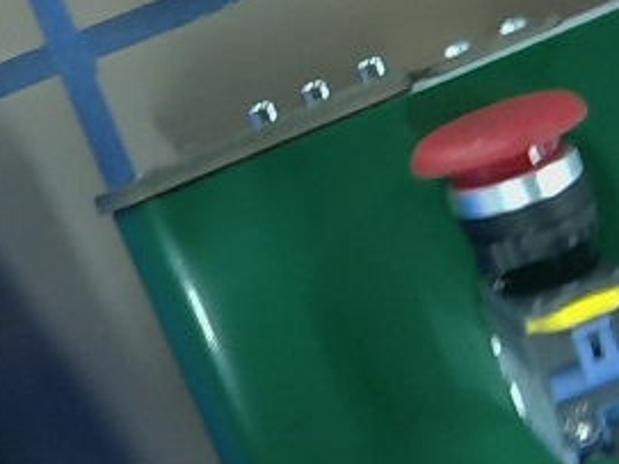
Is the spot at pixel (65, 325) nearer to the camera than the spot at pixel (499, 58), or the other way round?
A) the spot at pixel (499, 58) B) the spot at pixel (65, 325)
A
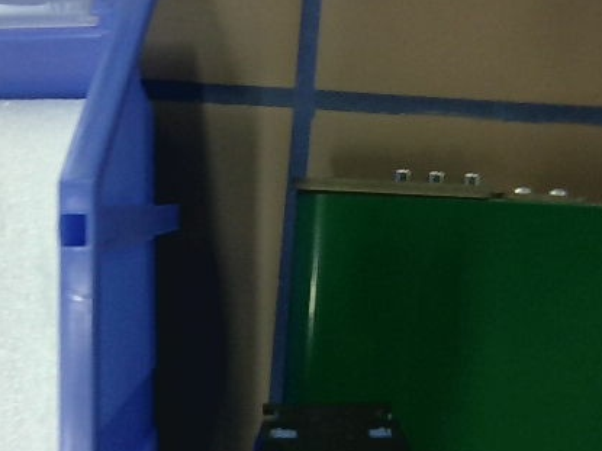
Is the spot at pixel (477, 380) nearer to the camera than the spot at pixel (341, 103), or the other way round?
A) the spot at pixel (477, 380) B) the spot at pixel (341, 103)
A
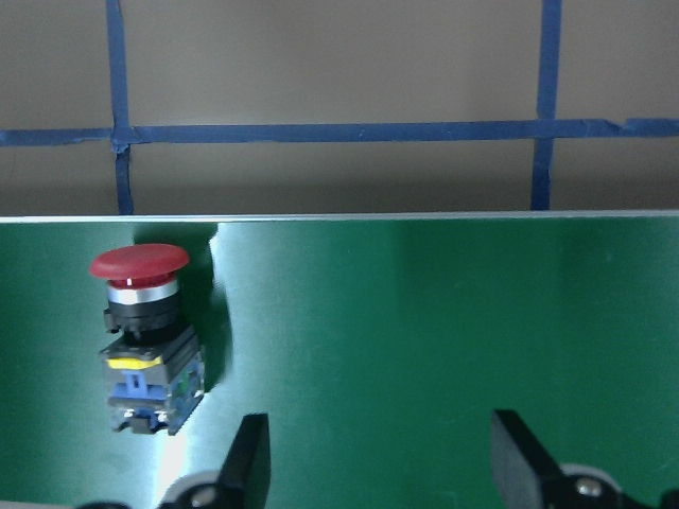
Is the spot at pixel (645, 470) nearer to the camera than the spot at pixel (602, 490), or the other way round?
A) the spot at pixel (645, 470) B) the spot at pixel (602, 490)
B
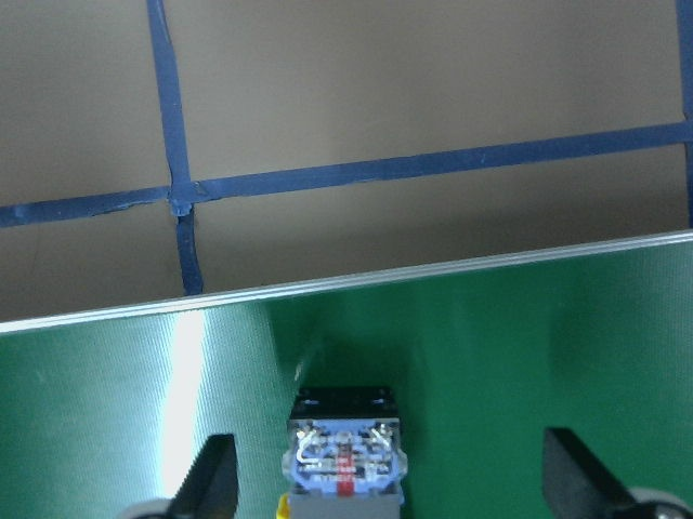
Is the spot at pixel (63, 170) nearer to the camera than the spot at pixel (636, 308), or the other way round?
A) the spot at pixel (63, 170) B) the spot at pixel (636, 308)
B
